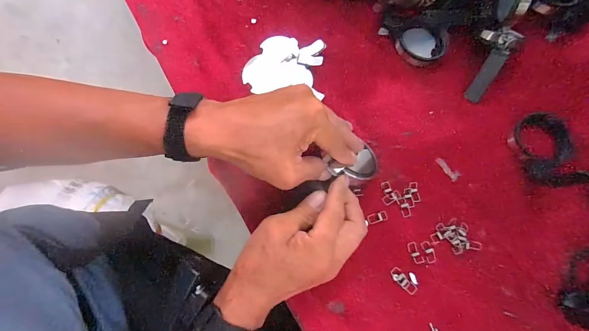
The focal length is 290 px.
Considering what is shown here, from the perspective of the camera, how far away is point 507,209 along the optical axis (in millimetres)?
351

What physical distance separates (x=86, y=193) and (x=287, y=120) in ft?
1.767

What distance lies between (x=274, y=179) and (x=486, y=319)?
286mm

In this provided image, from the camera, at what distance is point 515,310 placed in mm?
319

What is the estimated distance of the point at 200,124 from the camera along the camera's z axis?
0.238m

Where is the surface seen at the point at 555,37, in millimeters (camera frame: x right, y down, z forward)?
(385, -189, 426)

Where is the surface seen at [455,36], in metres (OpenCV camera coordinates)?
(0.226, -0.182, 0.406)

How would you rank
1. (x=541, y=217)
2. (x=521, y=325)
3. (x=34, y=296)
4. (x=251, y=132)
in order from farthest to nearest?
(x=541, y=217) > (x=521, y=325) > (x=34, y=296) > (x=251, y=132)

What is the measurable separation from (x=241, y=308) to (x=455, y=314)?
0.775 ft

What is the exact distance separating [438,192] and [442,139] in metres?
0.074

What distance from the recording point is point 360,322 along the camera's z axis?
313mm

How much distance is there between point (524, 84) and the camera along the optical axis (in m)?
0.407

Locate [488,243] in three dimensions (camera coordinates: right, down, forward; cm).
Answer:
(22.8, 9.2, 33.9)

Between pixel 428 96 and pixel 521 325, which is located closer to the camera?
pixel 521 325

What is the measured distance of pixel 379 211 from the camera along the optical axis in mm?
343

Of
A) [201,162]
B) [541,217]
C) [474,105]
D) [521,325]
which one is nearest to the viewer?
[521,325]

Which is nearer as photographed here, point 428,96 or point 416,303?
point 416,303

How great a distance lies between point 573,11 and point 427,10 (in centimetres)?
21.7

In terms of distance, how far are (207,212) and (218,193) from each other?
7.3 centimetres

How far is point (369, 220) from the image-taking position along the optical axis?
341mm

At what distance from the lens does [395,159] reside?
363 millimetres

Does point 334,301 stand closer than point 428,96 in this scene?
Yes

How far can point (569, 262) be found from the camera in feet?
1.066
